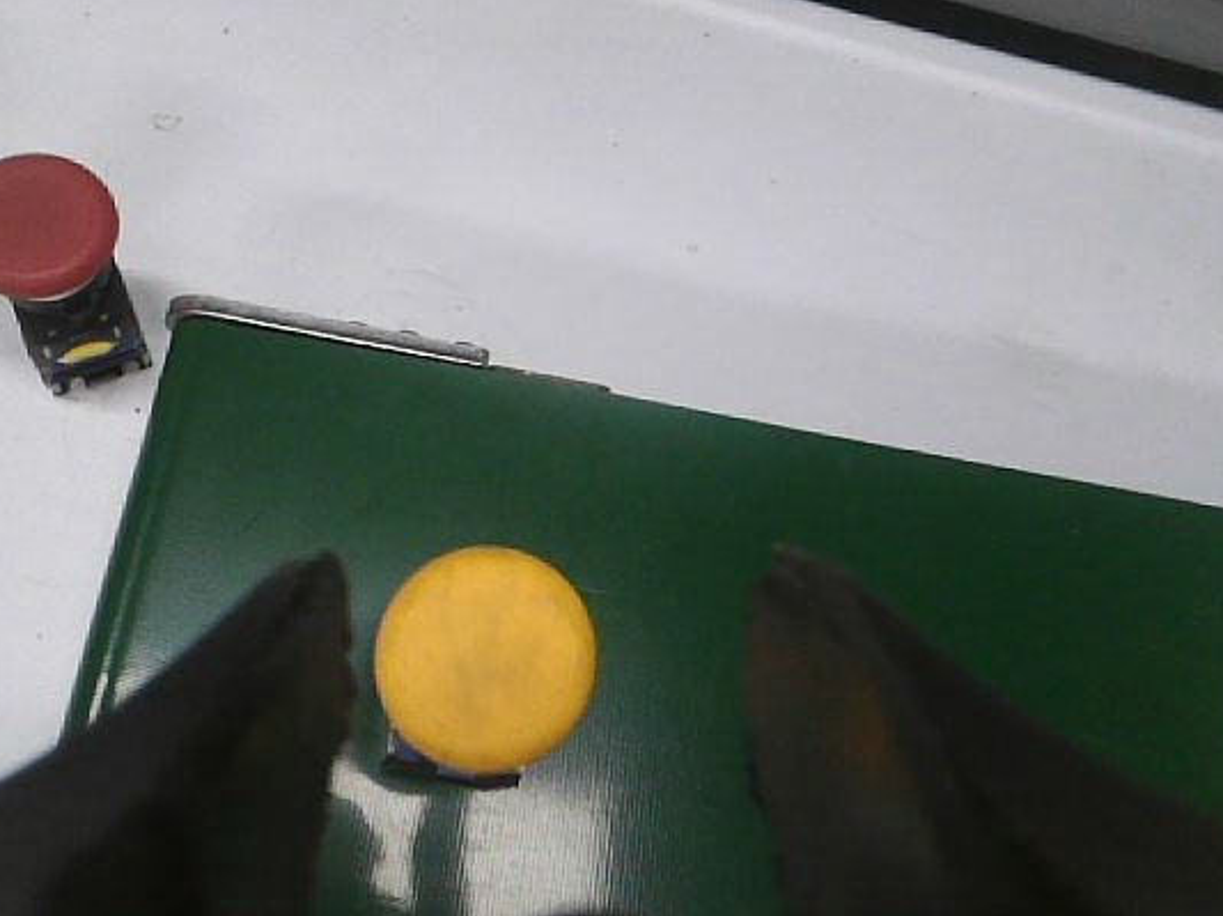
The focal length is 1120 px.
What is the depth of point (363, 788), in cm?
24.9
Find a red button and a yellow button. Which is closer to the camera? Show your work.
Red button: pixel (33, 221), depth ≈ 27.4 cm
Yellow button: pixel (487, 639), depth ≈ 19.8 cm
Comparison: 19.8 < 27.4
Closer to the camera: yellow button
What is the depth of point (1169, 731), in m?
0.288
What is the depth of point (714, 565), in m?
0.281
